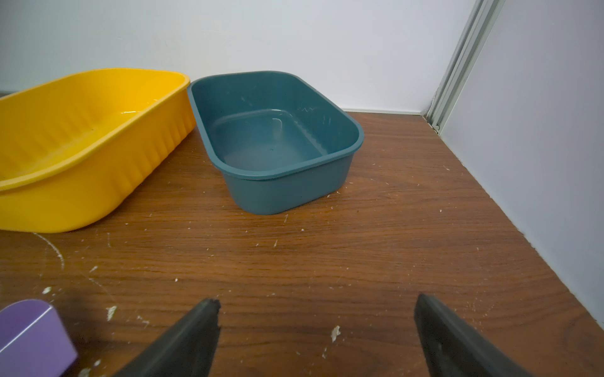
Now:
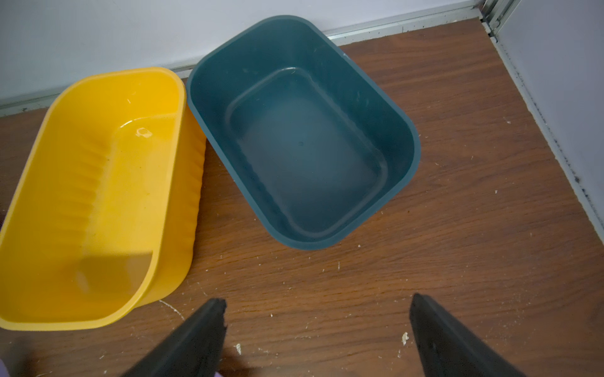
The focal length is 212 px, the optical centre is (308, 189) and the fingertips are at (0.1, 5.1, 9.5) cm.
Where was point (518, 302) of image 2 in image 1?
[474, 311]
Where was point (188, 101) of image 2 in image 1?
[188, 88]
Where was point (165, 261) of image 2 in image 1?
[79, 170]
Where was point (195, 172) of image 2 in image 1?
[167, 140]
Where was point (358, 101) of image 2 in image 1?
[324, 123]
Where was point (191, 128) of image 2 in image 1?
[180, 108]
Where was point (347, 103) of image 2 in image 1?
[317, 131]
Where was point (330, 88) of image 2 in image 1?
[306, 123]
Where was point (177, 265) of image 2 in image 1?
[92, 193]
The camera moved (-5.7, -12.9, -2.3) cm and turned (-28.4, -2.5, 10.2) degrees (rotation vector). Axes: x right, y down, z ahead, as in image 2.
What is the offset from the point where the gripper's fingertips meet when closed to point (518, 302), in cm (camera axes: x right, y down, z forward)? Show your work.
Same point in image 1: (474, 311)
Lens distortion: small
Corrected for the turn = (474, 311) rotated by (28.4, 2.5, -10.2) degrees = (479, 169)
Shift in y = 169 − 302 = -133 px
Pixels from centre = 169 − 189 = -20 px
Depth = (focal length × move down − pixels from centre × move ahead) / shift = (212 × (-12.9) − (-20) × (-2.3)) / (-133) = (-2734.8 − 46) / (-133) = -2780.8 / (-133) = 20.9 cm
Right of the camera ≈ 20.7 cm
Down from the camera ≈ 10.5 cm
From the fingertips = (right, down, depth) − fingertips = (20.7, 10.5, 20.9) − (0.1, 5.1, 9.5) = (20.6, 5.4, 11.4) cm
Between the fingers? no
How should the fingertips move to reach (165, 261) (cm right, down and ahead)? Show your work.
Same point in image 1: (79, 170)
Lens distortion: small
Corrected for the turn = (79, 170) rotated by (28.4, 2.5, -10.2) degrees = (61, 102)
Shift in y = 102 − 261 = -159 px
Pixels from centre = 102 − 189 = -87 px
Depth = (focal length × move down − pixels from centre × move ahead) / shift = (212 × (-12.9) − (-87) × (-2.3)) / (-159) = (-2734.8 − 200.1) / (-159) = -2934.9 / (-159) = 18.5 cm
Right of the camera ≈ -12.6 cm
Down from the camera ≈ 5.8 cm
From the fingertips = (right, down, depth) − fingertips = (-12.6, 5.8, 18.5) − (0.1, 5.1, 9.5) = (-12.7, 0.7, 9.0) cm
Between the fingers? no
